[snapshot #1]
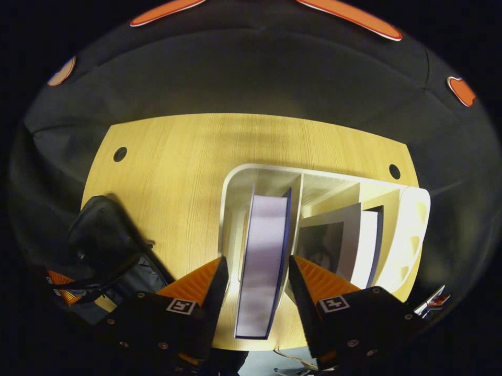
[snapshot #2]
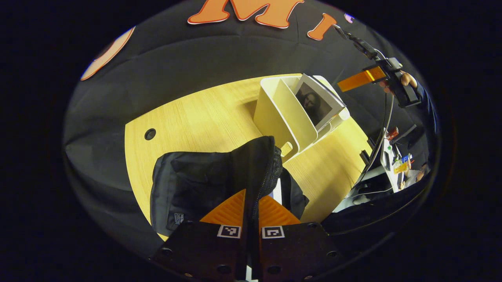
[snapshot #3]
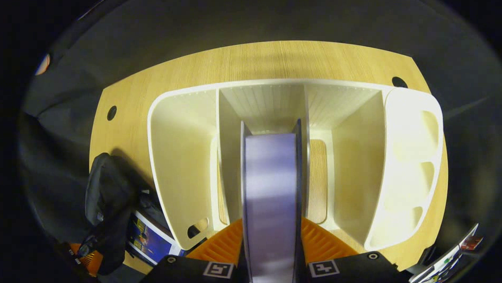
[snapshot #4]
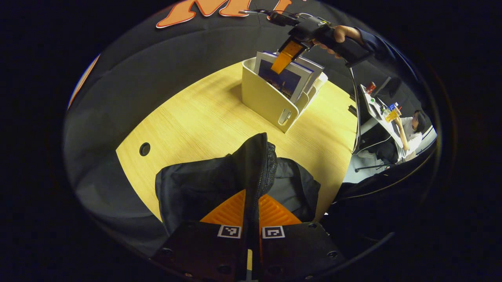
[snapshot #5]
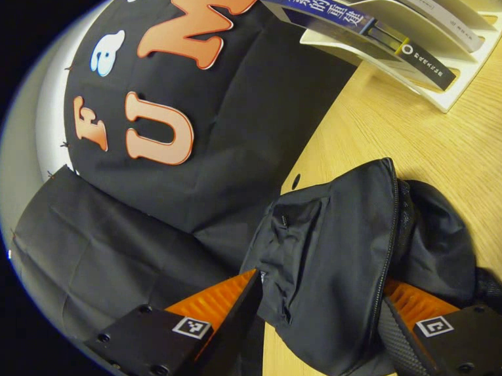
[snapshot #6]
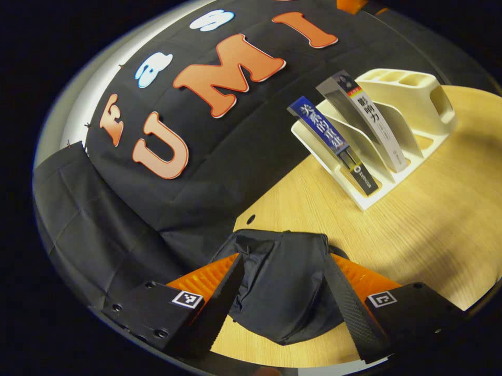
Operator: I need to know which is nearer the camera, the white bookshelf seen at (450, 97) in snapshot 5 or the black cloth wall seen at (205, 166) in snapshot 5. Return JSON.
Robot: {"estimate": "white bookshelf"}
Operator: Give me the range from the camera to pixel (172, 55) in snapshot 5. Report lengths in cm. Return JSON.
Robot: {"estimate_cm": 50.3}
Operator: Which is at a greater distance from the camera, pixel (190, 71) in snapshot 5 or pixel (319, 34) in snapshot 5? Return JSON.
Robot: {"estimate": "pixel (190, 71) in snapshot 5"}
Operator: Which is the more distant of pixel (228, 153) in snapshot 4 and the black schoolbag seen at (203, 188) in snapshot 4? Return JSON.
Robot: {"estimate": "pixel (228, 153) in snapshot 4"}
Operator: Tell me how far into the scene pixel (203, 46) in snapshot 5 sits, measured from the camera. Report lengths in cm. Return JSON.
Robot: {"estimate_cm": 47.3}
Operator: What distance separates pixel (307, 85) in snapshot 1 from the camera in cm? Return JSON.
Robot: {"estimate_cm": 26.9}
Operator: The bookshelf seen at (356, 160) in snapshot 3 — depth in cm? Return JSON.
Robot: {"estimate_cm": 19.1}
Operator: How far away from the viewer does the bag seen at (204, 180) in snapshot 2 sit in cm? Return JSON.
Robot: {"estimate_cm": 28.5}
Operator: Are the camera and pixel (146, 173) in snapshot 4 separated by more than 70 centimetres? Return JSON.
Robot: {"estimate": false}
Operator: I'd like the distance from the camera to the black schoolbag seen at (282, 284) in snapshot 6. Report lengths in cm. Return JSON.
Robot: {"estimate_cm": 24.3}
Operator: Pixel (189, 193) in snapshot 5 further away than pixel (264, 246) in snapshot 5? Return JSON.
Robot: {"estimate": true}
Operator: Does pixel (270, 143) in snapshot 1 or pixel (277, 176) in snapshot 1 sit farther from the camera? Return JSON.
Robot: {"estimate": "pixel (270, 143) in snapshot 1"}
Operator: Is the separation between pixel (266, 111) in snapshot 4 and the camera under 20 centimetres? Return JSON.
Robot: {"estimate": false}
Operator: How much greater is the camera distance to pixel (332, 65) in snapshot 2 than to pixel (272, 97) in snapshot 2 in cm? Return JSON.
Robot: {"estimate_cm": 14.7}
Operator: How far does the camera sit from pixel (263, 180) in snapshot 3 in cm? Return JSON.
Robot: {"estimate_cm": 10.4}
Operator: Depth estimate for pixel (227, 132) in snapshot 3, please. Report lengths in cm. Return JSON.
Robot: {"estimate_cm": 17.2}
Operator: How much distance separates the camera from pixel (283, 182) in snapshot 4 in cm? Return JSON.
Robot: {"estimate_cm": 30.1}
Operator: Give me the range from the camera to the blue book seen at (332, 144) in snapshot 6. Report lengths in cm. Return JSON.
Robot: {"estimate_cm": 24.4}
